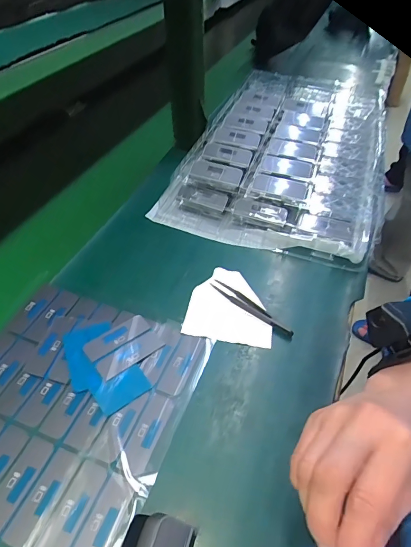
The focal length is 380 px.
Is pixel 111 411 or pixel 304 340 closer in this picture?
pixel 111 411

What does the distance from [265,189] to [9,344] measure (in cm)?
37.0

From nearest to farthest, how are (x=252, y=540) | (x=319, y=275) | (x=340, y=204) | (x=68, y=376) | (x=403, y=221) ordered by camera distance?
1. (x=252, y=540)
2. (x=68, y=376)
3. (x=319, y=275)
4. (x=340, y=204)
5. (x=403, y=221)

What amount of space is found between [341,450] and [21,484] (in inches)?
10.04

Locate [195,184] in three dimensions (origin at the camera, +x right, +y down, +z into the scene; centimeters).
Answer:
(-1.4, -12.9, 54.1)

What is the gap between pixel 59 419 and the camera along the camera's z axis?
1.116ft

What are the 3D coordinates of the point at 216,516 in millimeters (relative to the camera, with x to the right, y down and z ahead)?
(9, 190, 293)

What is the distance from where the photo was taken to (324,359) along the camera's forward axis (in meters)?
0.39

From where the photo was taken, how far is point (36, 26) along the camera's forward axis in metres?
1.25

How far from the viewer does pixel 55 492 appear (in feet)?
0.99

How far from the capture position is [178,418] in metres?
0.35

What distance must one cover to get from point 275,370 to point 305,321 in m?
0.07

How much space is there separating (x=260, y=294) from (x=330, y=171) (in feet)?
0.89

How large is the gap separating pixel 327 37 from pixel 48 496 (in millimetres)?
1295

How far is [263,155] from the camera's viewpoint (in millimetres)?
589

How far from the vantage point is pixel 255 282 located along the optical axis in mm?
463

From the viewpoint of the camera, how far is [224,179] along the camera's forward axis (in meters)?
0.54

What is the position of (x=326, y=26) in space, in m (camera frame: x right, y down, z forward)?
(0.360, -0.734, 1.115)

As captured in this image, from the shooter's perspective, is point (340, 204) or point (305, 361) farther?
point (340, 204)

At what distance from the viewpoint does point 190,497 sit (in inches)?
11.84

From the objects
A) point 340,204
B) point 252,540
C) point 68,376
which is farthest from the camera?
point 340,204

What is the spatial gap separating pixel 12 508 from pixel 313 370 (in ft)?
0.95
